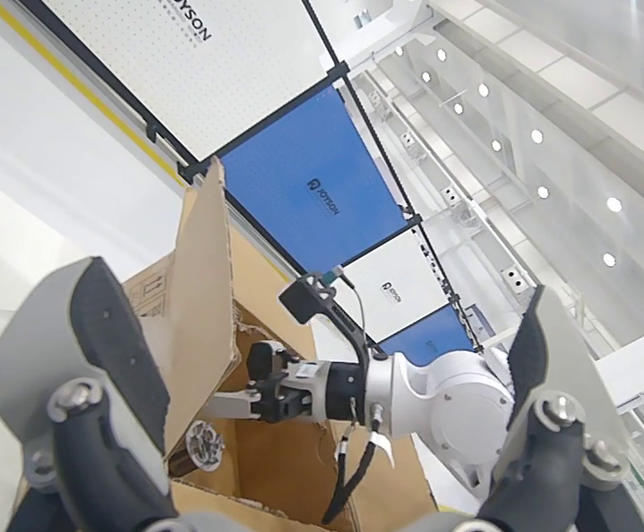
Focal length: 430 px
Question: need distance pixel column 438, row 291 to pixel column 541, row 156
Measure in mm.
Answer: ~3563 mm

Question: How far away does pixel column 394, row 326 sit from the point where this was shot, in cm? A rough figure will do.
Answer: 468 cm or so.

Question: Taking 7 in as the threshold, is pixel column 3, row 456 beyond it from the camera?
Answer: yes

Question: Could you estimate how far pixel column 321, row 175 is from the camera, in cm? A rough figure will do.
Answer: Estimated at 302 cm.

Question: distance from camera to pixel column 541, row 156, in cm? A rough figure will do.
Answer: I'd say 653 cm.

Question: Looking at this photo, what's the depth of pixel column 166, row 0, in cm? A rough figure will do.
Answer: 203 cm or so.

